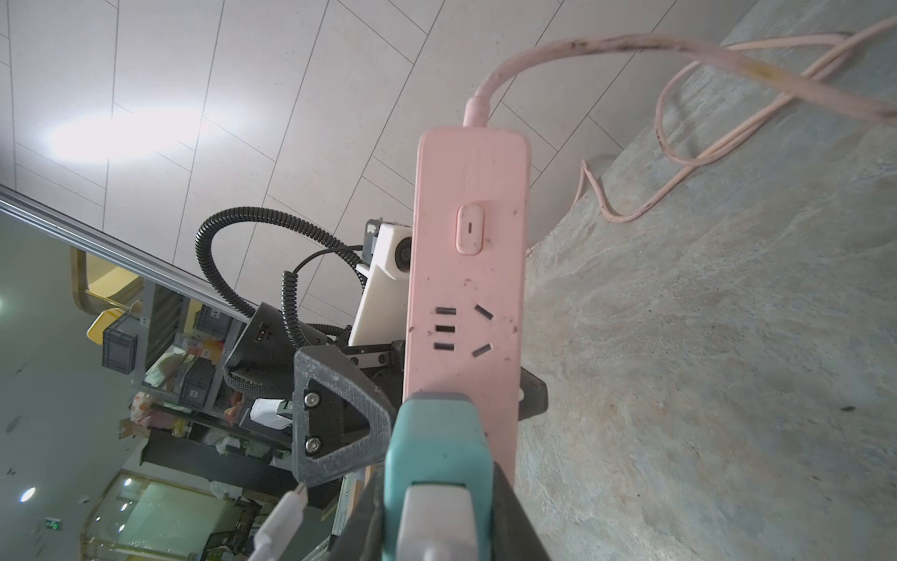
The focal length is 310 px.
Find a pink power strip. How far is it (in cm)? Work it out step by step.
Position in the image: (468, 260)
Edges: (408, 300), (522, 306)
Span in pixels = √((522 - 408)² + (306 - 300)²) = 114 px
True span ≈ 3.8 cm
Depth = focal length · true span / span in pixels = 310 · 3.8 / 114 = 10.3 cm
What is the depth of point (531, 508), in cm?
32.7
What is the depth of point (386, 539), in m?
0.072
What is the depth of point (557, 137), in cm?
50.7
